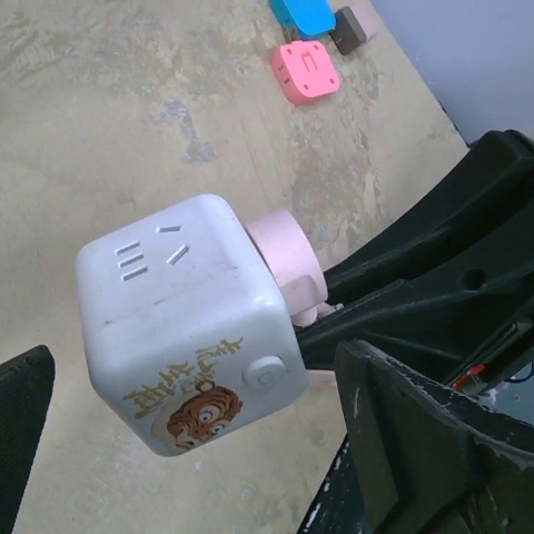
To make the white cube socket bump the pink plug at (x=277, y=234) by a sideways shove, should the shove go leftward or rightward, as the camera sees it?
=> rightward
Which way would you flick the pink plug, right or left from the camera's view, to shrink its gap to the white cube socket?
=> left
After applying np.flipud to the image, which would appear lower, the pink plug or the pale pink block at (x=304, y=69)?
=> the pale pink block
If a second camera were placed far out along the first camera's view direction, facing back at it, which object would it see as more distant, the pink plug or the pale pink block at (x=304, y=69)?
=> the pink plug
To drag a selection box from the center of the white cube socket to the center of the pale pink block at (x=304, y=69) in top-origin pixel coordinates, would the y displacement be negative or positive?
=> negative
